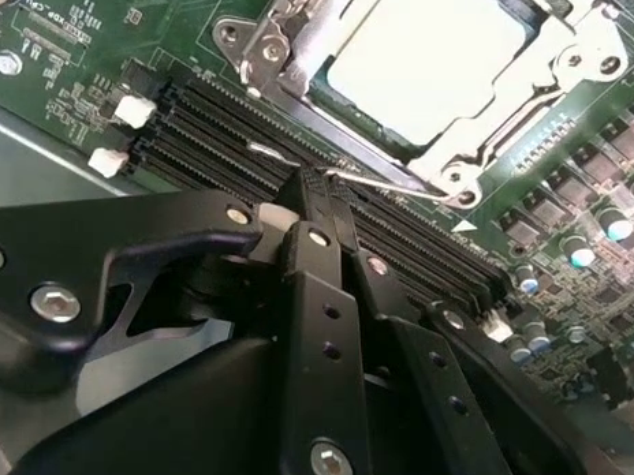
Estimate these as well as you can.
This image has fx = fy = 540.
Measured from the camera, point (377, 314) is 4.2 in away.
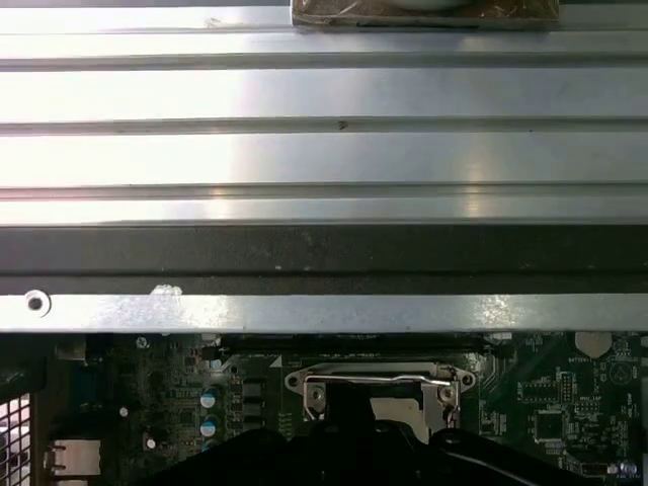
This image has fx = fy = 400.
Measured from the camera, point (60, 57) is 9.6 in away.
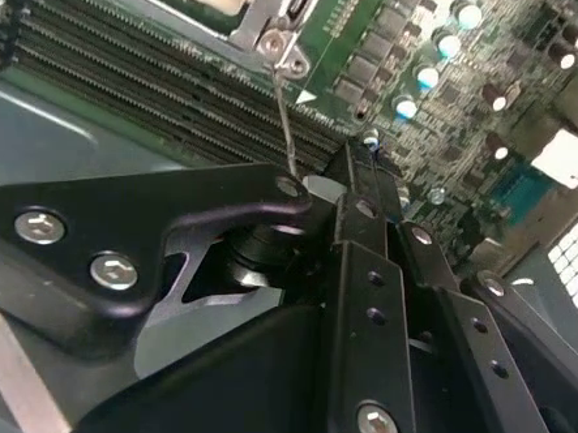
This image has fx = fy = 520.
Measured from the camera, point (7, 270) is 2.6 in away.
